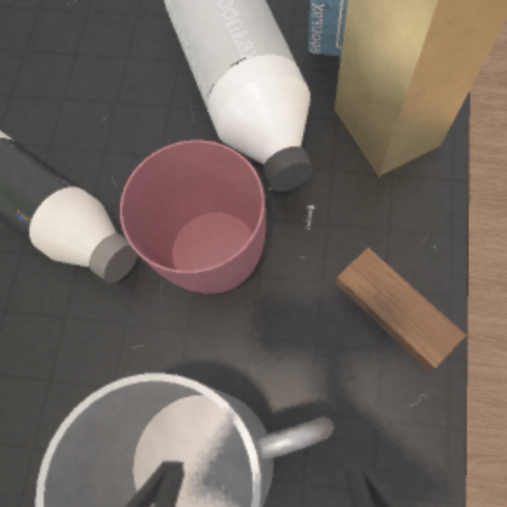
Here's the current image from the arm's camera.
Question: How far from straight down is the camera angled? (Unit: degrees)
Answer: ~21°

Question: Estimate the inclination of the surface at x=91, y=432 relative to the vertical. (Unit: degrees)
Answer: ~0°

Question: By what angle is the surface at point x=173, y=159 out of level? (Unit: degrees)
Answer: ~89°

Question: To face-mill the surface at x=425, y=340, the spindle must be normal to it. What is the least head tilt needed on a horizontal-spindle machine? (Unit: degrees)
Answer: ~90°

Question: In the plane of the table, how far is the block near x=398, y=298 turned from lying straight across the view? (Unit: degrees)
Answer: ~47°

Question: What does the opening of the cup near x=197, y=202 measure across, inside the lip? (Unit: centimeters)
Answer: ~7.8 centimetres

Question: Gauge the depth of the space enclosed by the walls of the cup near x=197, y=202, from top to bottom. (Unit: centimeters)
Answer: ~7.3 centimetres

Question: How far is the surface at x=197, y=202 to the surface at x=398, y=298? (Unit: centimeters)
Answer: ~15.1 centimetres

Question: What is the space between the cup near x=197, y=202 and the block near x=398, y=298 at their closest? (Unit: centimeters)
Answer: ~5.2 centimetres

